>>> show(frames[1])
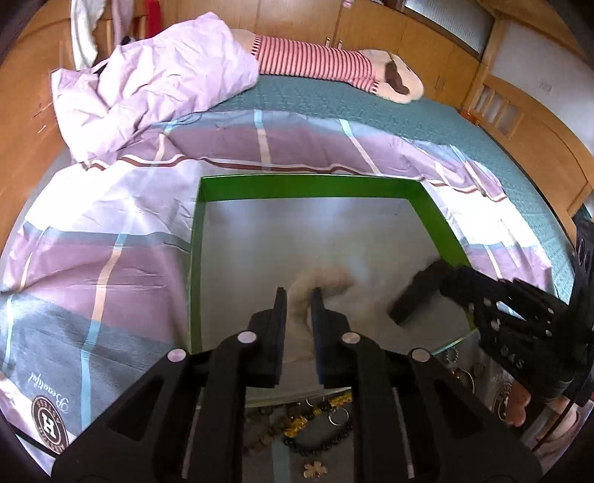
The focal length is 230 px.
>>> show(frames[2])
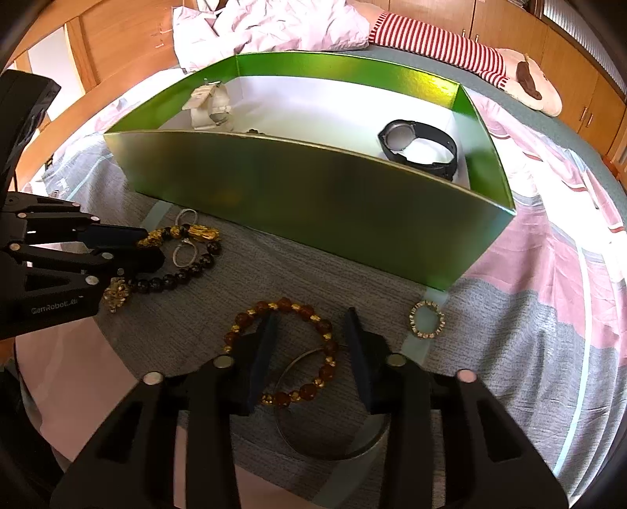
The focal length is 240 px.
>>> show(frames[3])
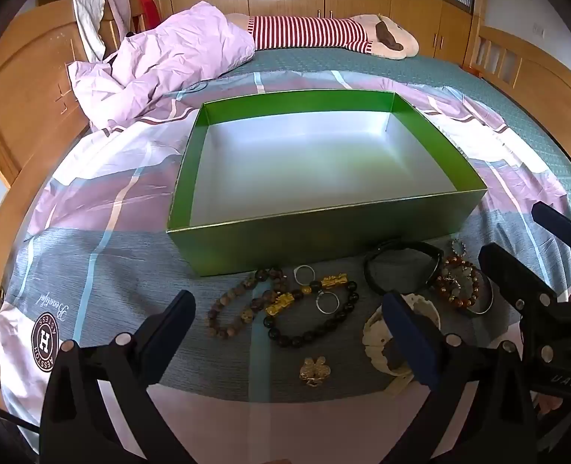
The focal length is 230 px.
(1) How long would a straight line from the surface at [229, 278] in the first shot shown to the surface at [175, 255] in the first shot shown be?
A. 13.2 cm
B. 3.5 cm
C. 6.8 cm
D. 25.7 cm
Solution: C.
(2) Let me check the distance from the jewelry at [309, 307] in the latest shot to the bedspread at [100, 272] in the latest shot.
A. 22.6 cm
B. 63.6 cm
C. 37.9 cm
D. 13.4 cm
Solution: A.
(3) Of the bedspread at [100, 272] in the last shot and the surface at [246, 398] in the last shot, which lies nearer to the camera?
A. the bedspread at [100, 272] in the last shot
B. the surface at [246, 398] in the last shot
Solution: B.
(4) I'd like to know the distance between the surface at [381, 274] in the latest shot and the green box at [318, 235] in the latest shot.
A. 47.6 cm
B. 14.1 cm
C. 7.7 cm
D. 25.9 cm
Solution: C.
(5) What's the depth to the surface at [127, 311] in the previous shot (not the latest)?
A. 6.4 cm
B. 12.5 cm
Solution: B.
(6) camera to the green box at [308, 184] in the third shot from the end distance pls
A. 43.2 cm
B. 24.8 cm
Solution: B.
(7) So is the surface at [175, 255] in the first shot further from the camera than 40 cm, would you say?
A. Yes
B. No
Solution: B.
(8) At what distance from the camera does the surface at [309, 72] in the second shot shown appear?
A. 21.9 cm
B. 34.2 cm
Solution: A.
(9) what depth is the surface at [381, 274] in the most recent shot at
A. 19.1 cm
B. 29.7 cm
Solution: A.
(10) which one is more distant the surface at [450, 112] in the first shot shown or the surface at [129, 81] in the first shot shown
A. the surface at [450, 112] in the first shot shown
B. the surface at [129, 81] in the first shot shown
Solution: A.
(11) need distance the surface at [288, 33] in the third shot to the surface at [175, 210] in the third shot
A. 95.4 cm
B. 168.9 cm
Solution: A.
